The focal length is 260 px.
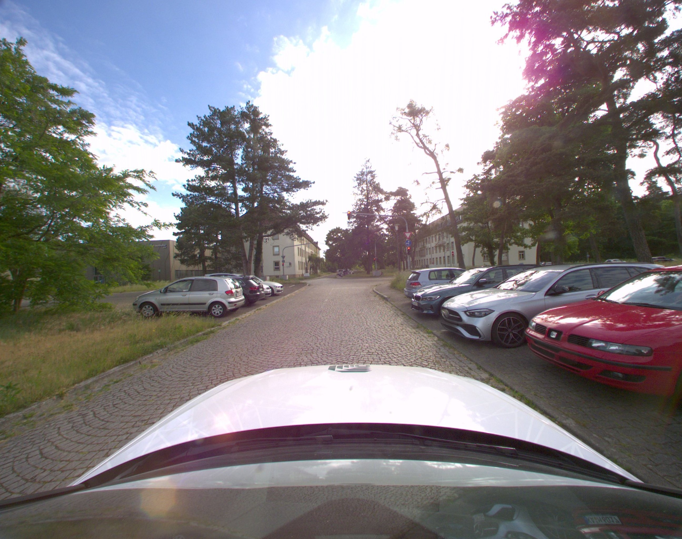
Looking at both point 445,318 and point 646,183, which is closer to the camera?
point 445,318

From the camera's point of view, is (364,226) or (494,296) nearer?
(494,296)

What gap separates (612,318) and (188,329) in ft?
27.6

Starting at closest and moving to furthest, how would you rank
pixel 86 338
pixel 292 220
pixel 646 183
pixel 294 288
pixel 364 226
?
pixel 86 338 → pixel 646 183 → pixel 294 288 → pixel 292 220 → pixel 364 226

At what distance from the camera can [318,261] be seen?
77405mm

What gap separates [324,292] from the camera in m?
18.6

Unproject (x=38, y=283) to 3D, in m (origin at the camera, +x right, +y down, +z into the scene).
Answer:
(-9.75, 0.49, 8.11)

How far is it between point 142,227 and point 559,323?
13.8 meters

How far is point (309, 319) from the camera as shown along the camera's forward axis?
27.0 ft

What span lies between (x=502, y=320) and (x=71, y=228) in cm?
1181

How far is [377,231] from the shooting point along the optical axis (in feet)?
156

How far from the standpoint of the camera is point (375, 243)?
155 ft

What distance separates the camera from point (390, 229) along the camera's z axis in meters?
46.1

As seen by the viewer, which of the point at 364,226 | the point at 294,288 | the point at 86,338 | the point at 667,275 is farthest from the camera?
the point at 364,226

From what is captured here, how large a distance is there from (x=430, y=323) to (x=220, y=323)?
6610 millimetres

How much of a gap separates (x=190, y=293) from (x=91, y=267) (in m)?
4.88

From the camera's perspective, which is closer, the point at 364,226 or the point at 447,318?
the point at 447,318

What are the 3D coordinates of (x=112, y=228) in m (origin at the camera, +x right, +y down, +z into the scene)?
(-9.54, -1.59, 10.44)

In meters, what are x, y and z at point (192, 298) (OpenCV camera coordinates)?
(-5.55, 1.08, 9.26)

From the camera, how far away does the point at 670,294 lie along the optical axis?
4.01 meters

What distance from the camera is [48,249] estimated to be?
6.79m

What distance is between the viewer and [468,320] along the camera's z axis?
500 centimetres

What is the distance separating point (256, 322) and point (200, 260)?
46986mm
